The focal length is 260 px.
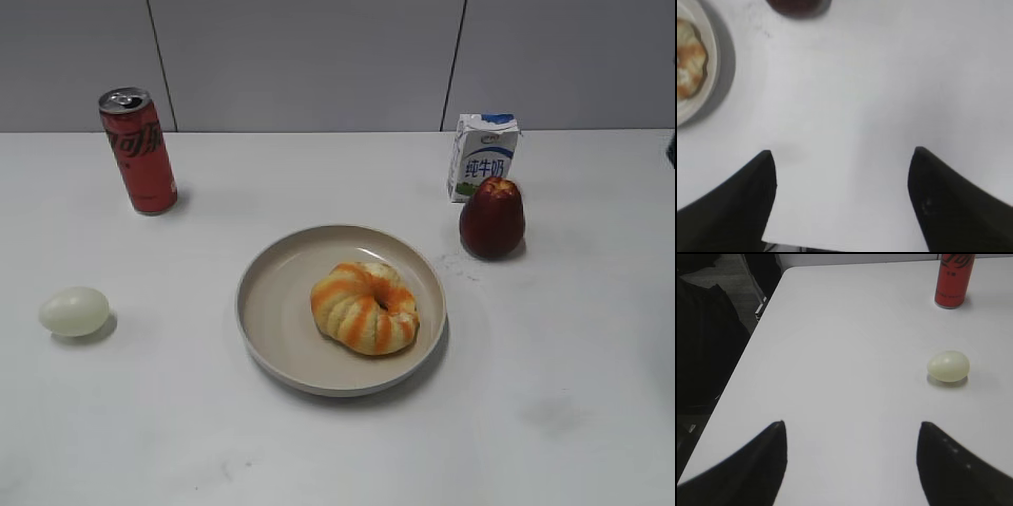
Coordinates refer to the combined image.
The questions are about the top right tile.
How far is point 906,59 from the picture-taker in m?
0.33

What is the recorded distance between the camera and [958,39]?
1.078 feet

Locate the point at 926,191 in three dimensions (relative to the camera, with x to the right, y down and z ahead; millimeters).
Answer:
(31, 29, 101)

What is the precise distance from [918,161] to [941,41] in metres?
0.27

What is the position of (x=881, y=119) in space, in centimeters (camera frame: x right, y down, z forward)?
(4.7, 0.4, 34.6)

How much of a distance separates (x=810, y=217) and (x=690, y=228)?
1.055 ft

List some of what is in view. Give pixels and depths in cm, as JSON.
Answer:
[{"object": "plate", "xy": [710, 69], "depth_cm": 31.8}]

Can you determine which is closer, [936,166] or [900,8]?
[936,166]

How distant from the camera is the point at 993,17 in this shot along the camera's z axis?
0.32 m

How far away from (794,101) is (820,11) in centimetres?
11.8

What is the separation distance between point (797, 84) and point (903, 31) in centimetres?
15.2

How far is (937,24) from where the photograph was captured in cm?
32.6

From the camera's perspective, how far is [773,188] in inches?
4.56

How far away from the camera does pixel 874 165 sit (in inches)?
14.00

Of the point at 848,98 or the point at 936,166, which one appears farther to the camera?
the point at 848,98

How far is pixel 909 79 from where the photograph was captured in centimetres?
33.7

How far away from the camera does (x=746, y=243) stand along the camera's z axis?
88mm
